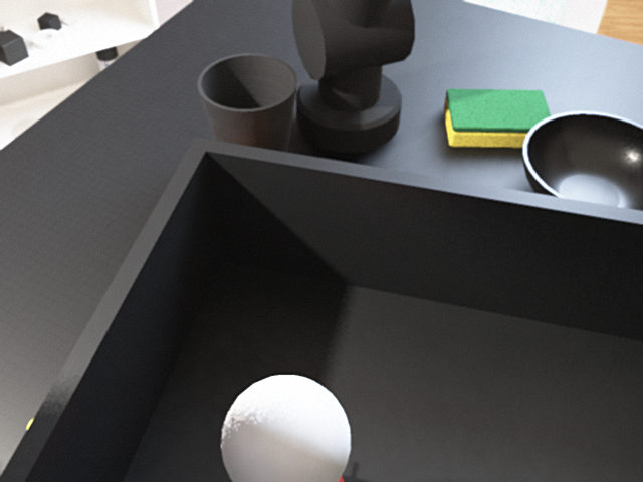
Prompt: What distance is the cup at pixel (249, 91) from the camera at?
A) 35.7 cm
B) 64.8 cm
Response: B)

Prompt: If you stretched a string from the sponge at pixel (492, 116) straight to the point at (104, 215), how long would it be?
A) 74.0 cm
B) 37.1 cm
C) 18.6 cm
Response: B)

Prompt: the depth at the ball at pixel (285, 433)?
A) 33.3 cm
B) 59.4 cm
Response: A)

Prompt: Which would the camera see as farther away: the point at (61, 397) or the point at (104, 215)?
A) the point at (61, 397)
B) the point at (104, 215)
Response: B)

Prompt: Depth estimate for the sponge at pixel (492, 116), please.
A) 67.3 cm
B) 112.1 cm
C) 186.7 cm
Response: A)

Prompt: Find how much deeper the point at (41, 10) is than the bowl at pixel (587, 159) in this image.
A) 215.6 cm
B) 126.0 cm
Response: B)

Prompt: Tell me the distance from the viewpoint to the point at (441, 460).
A) 46.0 cm
B) 90.2 cm
Response: A)

